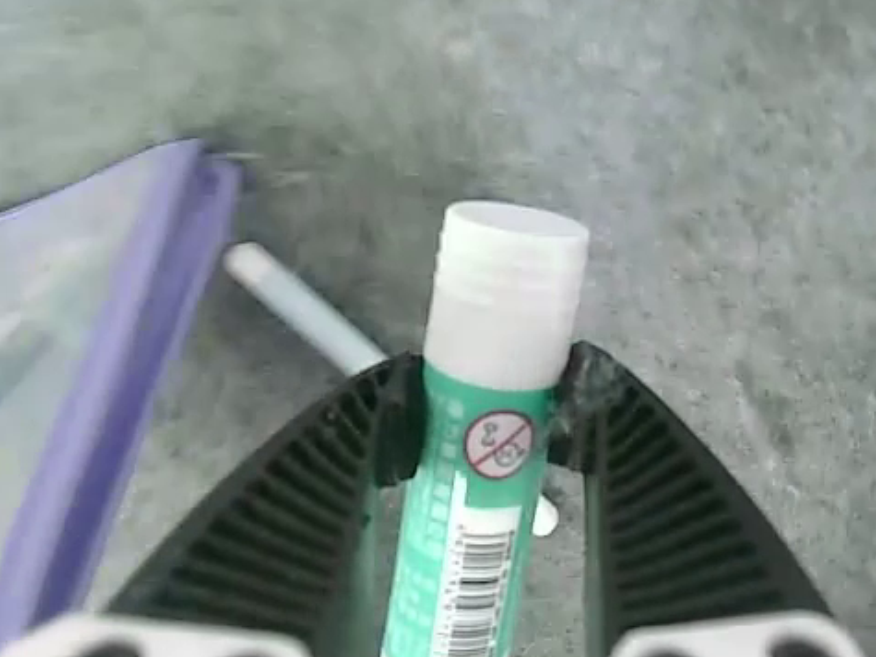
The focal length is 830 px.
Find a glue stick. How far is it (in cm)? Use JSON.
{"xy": [511, 261], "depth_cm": 11.3}
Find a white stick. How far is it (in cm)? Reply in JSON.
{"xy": [253, 268], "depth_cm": 29.0}
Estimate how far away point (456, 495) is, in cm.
12.0
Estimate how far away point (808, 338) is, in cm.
26.0
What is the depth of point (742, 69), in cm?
25.6
